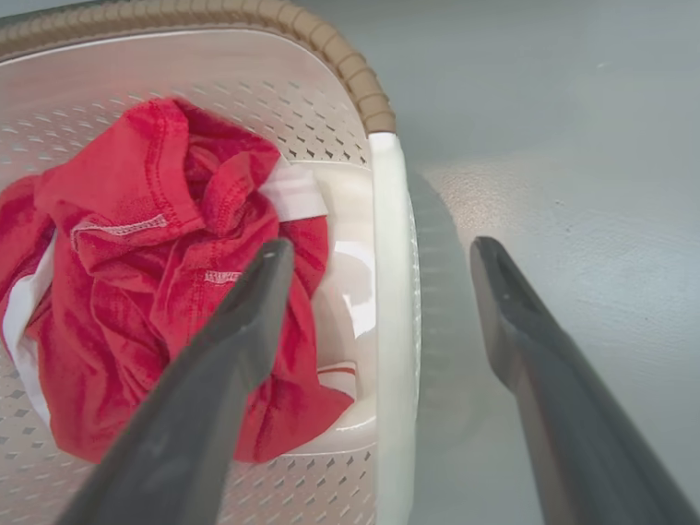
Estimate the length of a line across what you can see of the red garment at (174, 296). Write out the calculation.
True size: about 17.1 cm
Edge pixels: (38, 366), (325, 220)
Size in the image = sqrt((325 - 38)^2 + (366 - 220)^2) = 322 px
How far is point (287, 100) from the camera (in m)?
0.213
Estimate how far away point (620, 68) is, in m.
0.258
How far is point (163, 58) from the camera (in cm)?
19.9
